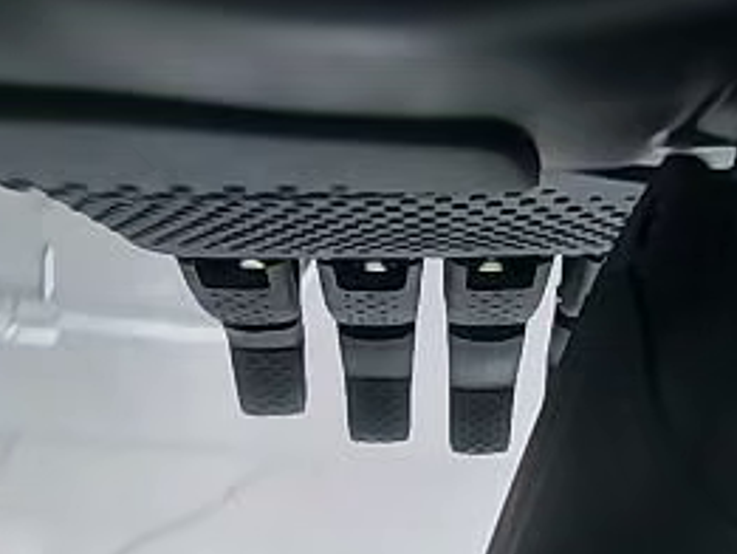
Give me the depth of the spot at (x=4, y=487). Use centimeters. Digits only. 81.7
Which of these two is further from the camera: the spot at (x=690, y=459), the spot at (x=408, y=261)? spot at (x=408, y=261)
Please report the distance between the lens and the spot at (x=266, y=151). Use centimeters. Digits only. 6.8
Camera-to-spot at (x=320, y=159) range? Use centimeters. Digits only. 6.9
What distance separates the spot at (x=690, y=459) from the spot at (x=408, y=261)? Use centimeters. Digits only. 9.7
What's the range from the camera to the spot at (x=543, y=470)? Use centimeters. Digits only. 6.6
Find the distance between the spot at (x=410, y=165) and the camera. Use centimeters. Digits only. 6.9
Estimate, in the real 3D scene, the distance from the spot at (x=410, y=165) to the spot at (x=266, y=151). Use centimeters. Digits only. 1.1
